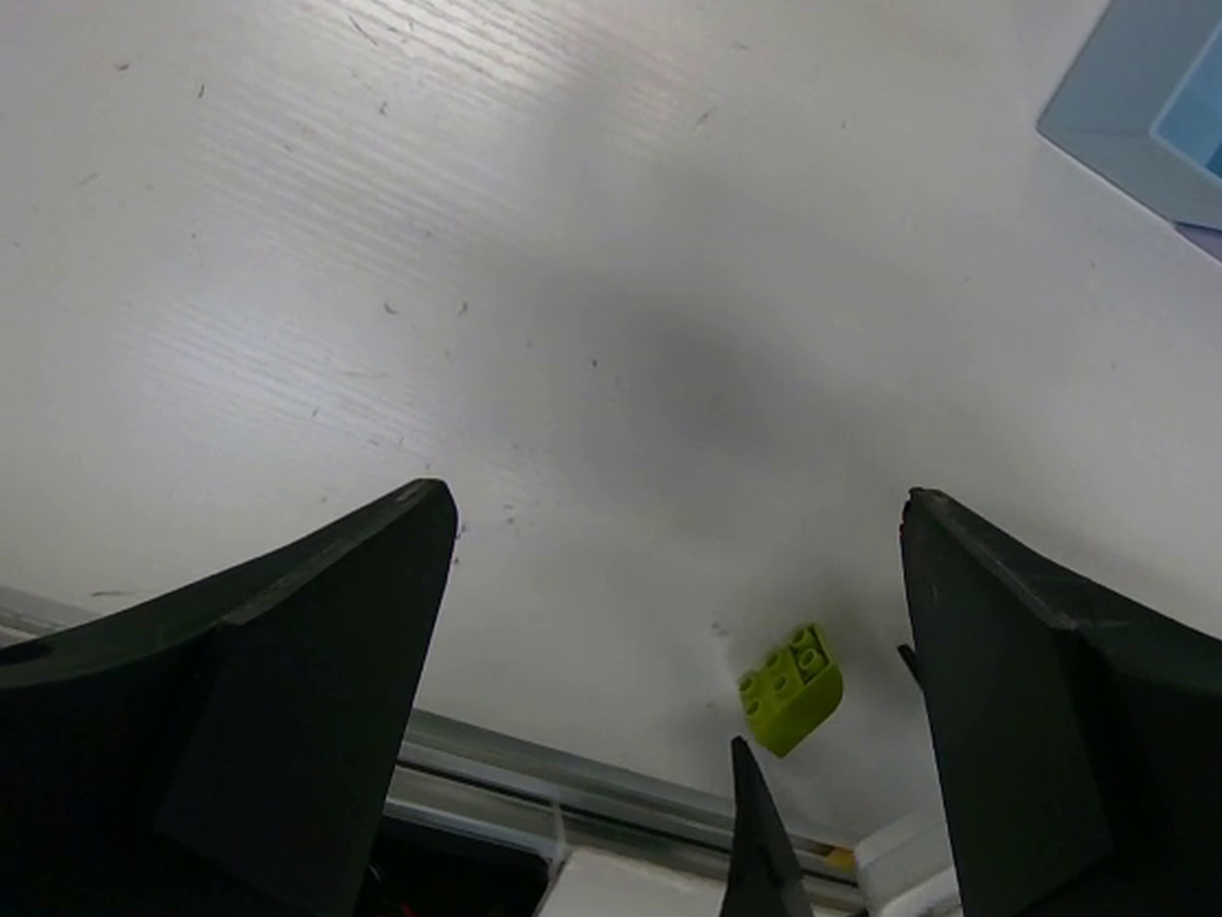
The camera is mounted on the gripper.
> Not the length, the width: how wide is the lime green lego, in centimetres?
Just about 4.6 cm.
